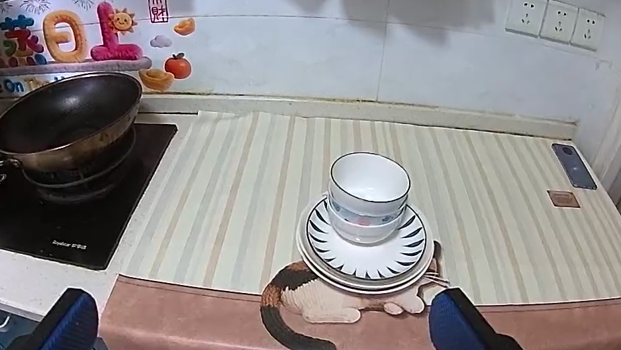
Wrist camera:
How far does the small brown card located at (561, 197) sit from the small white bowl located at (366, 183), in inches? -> 18.6 in
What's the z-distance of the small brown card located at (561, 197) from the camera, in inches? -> 25.7 in
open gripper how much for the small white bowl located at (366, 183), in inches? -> 4.3 in
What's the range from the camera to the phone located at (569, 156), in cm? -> 74.1 cm
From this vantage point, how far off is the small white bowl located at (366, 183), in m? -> 0.551 m
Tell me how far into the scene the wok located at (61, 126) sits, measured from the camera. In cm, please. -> 74.5 cm
